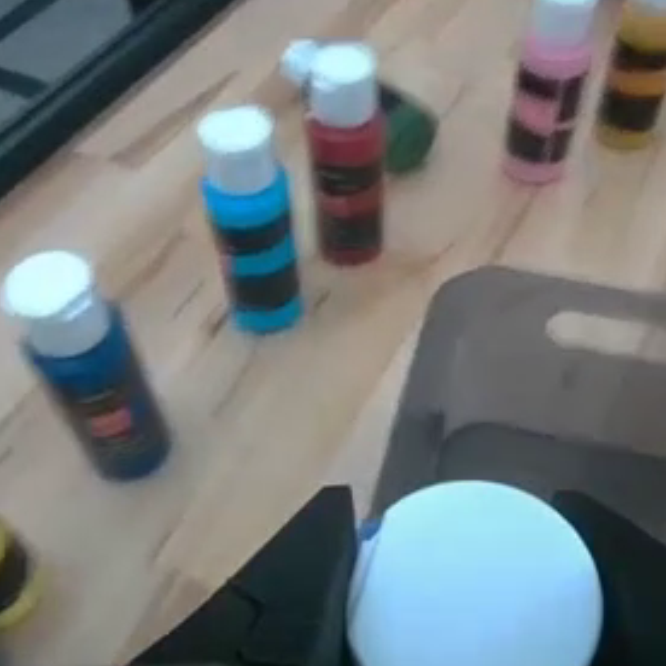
The real-world length of the red bottle at (343, 124) comes to approximately four inches.
The estimated depth of the white cap at (54, 302) from the camera is nine inches.
Width-wise, the red bottle at (343, 124) comes in at one inch.
The straight-line distance between the red bottle at (343, 124) and the white cap at (54, 302) is five inches.
